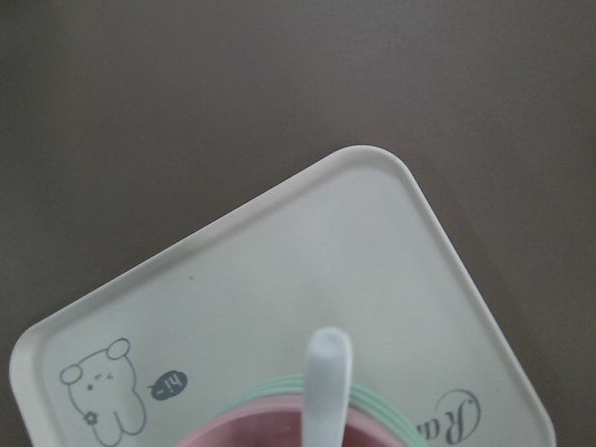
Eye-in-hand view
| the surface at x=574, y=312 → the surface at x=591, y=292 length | 0.6 in |
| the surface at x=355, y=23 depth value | 12.0 in |
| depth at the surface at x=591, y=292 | 10.2 in |
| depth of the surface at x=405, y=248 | 11.1 in |
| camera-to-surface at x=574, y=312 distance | 10.2 in |
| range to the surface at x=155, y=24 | 13.3 in |
